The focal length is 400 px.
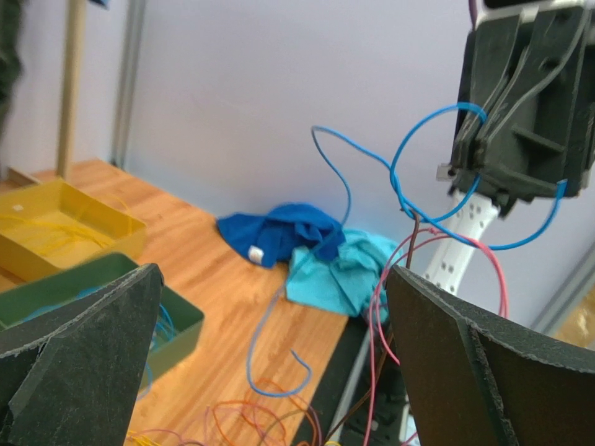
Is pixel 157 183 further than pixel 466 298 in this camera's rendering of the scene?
Yes

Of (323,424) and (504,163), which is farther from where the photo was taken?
(323,424)

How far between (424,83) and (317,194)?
294mm

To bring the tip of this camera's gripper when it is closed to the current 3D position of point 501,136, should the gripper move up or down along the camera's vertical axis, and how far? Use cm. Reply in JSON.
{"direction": "up", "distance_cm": 5.8}

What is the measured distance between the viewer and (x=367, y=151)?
0.794 meters

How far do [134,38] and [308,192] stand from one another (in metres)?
0.524

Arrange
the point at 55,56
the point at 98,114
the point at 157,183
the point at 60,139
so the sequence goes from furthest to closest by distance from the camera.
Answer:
the point at 157,183 → the point at 98,114 → the point at 55,56 → the point at 60,139

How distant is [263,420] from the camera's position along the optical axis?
1.584 feet

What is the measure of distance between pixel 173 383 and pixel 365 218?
19.85 inches

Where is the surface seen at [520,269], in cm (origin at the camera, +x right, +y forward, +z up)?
(41.5, 76.9, -8.6)

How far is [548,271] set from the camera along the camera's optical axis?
753mm

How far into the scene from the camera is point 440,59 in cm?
71.1

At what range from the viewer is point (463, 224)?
0.569 meters

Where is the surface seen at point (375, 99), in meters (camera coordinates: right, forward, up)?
(0.146, 0.766, 0.232)

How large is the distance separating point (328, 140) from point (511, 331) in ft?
2.475

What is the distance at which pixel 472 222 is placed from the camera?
56.3 centimetres

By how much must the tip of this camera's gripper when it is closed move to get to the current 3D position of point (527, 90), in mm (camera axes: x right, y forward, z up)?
(121, 53, 85)

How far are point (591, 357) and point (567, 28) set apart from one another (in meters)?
0.206

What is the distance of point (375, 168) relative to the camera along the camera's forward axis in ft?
2.637

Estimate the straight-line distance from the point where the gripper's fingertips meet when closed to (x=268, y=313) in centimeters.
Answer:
53.4

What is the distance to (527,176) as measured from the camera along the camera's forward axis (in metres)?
0.220

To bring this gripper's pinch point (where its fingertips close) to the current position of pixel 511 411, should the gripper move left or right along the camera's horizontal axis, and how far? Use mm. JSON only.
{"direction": "right", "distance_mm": 47}

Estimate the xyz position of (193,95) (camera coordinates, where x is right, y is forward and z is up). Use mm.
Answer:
(-236, 894, 286)

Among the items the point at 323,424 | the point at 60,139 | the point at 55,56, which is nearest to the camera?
the point at 323,424

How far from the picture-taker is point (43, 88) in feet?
2.472

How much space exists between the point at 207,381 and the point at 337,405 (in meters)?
0.180

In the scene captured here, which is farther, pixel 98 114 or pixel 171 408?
pixel 98 114
